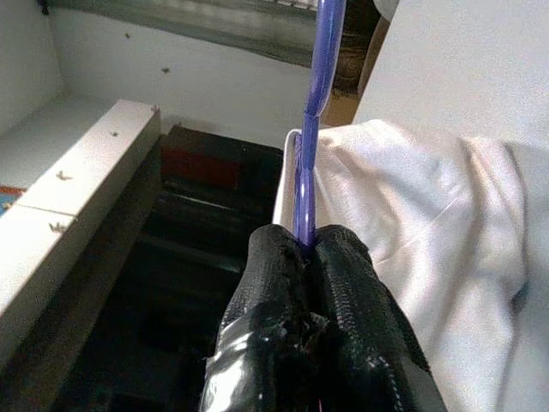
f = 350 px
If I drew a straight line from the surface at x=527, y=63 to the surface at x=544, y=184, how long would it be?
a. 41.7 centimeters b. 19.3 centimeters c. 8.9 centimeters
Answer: c
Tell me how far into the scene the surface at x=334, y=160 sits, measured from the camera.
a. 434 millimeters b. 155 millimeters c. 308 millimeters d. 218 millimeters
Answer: d
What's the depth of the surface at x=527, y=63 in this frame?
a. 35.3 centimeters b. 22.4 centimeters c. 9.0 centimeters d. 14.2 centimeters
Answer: b
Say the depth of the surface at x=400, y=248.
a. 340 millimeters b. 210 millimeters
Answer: b
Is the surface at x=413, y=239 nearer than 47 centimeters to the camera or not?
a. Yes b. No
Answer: a
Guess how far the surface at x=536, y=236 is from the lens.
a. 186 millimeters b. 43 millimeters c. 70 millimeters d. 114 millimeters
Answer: a
